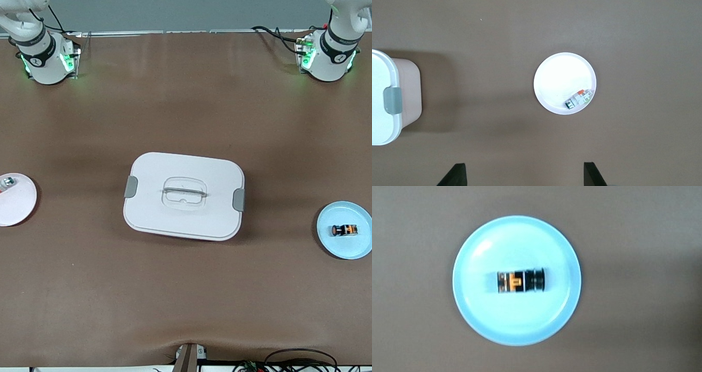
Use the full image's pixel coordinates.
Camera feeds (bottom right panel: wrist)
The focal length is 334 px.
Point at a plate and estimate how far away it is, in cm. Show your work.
Position in the image: (515, 324)
Endpoints: (516, 215), (516, 345)
Apparent size = 345 - 215 = 130 px
Real size ~ 18.8 cm
Distance = focal length * real size / apparent size = 334 * 18.8 / 130 = 48.3 cm
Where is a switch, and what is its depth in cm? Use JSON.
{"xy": [520, 281], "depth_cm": 46.0}
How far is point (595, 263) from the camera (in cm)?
49.2
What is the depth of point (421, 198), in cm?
47.3
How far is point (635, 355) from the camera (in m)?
0.522
